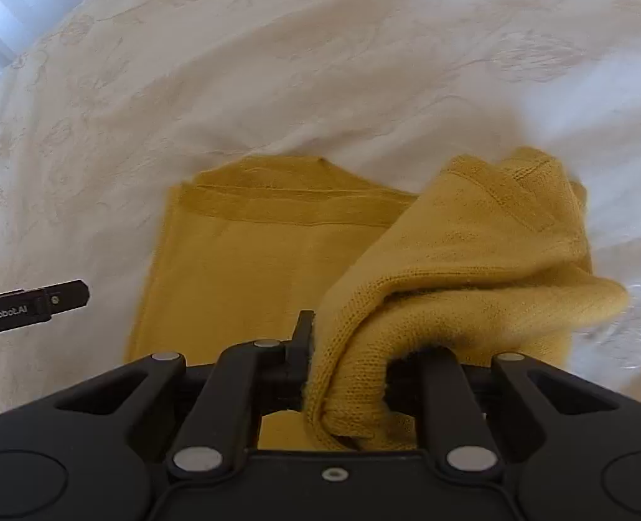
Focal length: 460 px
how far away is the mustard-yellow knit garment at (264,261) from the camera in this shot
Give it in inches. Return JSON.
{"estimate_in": 11.2}
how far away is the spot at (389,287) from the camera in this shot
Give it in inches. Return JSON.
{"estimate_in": 4.0}
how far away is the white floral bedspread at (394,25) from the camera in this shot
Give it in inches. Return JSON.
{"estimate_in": 12.6}
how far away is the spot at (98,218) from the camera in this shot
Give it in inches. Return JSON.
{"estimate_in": 14.7}
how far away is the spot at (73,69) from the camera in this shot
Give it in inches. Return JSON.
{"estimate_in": 19.0}
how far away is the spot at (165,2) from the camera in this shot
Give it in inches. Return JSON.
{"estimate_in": 18.3}
